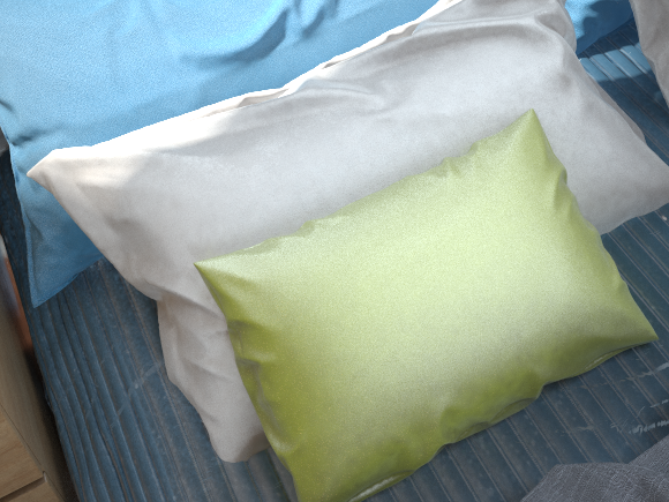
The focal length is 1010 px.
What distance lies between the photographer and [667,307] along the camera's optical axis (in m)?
1.32

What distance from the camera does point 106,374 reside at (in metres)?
1.39

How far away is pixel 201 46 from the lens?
1.36m

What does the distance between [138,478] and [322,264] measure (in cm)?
35

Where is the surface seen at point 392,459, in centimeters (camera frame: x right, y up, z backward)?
(7, -22, -118)

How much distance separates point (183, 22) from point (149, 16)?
0.05 metres

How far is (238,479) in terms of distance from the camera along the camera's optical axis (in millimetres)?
1261

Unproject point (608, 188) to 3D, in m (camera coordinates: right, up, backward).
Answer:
(0.37, 0.08, -1.35)

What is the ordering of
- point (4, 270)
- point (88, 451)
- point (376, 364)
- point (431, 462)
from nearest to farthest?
point (376, 364), point (431, 462), point (88, 451), point (4, 270)

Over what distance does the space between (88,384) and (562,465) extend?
24.8 inches

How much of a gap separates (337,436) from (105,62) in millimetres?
570

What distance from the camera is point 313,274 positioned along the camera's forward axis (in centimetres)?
118

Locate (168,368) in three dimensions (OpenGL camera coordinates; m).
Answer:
(-0.21, -0.14, -1.34)

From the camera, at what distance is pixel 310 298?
1.17 metres

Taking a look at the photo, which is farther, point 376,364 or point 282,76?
point 282,76

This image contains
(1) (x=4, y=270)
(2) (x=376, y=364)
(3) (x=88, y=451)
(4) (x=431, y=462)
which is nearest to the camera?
(2) (x=376, y=364)

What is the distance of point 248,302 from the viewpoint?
3.92 ft

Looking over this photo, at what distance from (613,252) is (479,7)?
38 cm

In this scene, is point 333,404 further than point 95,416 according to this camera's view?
No

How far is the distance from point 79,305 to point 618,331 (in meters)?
0.73

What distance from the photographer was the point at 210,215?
125 centimetres

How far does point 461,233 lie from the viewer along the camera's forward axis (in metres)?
1.19
